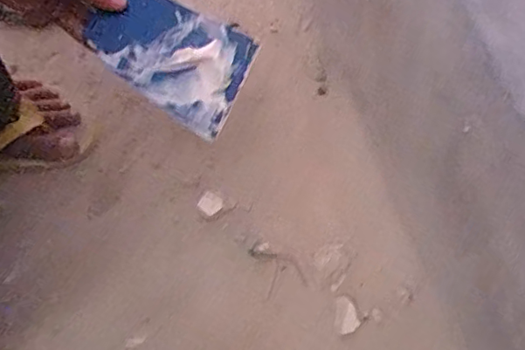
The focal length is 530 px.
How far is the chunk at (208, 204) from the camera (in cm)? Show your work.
Edge pixels: (218, 195), (202, 213)
True size ≈ 2.5 cm
Size in pixels = √((218 − 202)² + (213 − 195)²) = 24 px
Distance from the camera = focal length × true size ÷ size in pixels = 530 × 2.5 ÷ 24 = 55.2 cm
